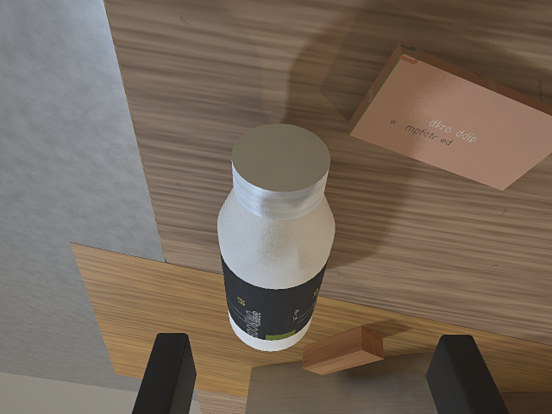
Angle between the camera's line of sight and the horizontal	39 degrees
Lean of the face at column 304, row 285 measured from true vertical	54 degrees
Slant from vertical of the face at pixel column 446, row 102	90 degrees
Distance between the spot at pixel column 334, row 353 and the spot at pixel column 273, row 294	15.0cm
